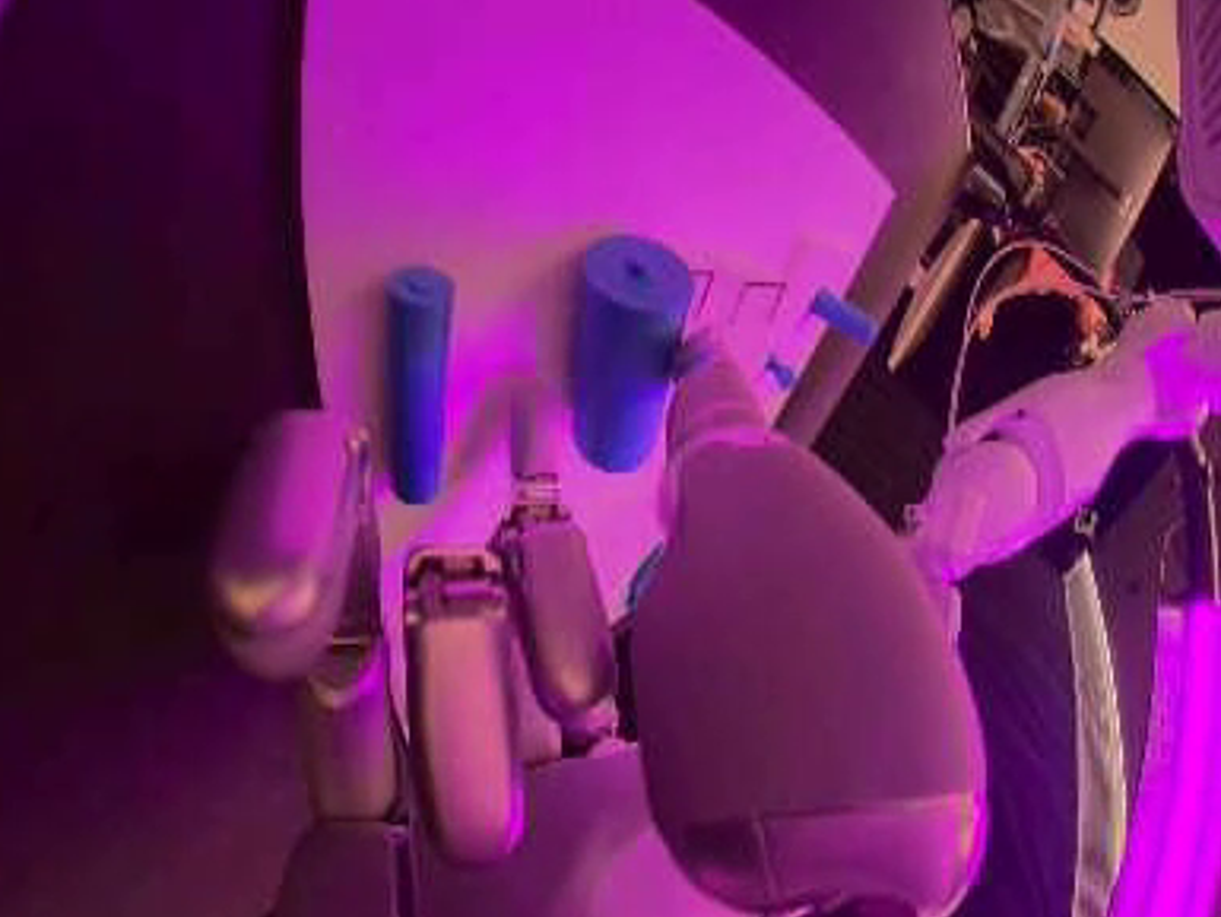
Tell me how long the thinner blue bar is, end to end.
~49 mm.
